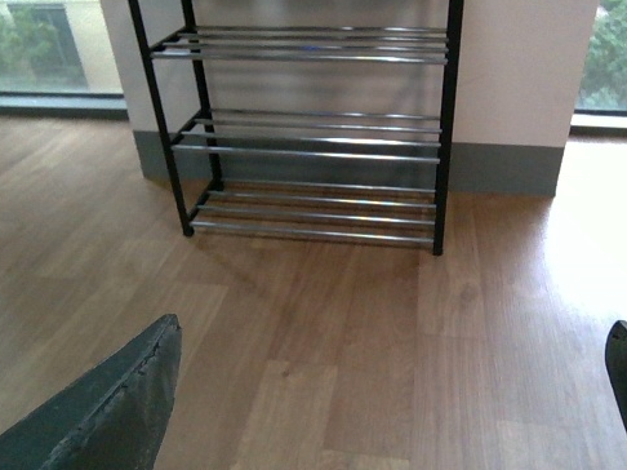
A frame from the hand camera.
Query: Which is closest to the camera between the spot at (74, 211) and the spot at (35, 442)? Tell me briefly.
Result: The spot at (35, 442) is closest.
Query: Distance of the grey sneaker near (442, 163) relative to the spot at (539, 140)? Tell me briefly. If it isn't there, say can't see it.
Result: can't see it
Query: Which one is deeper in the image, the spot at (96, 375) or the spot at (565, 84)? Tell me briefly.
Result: It would be the spot at (565, 84).
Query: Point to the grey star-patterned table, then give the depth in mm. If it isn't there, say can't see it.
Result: can't see it
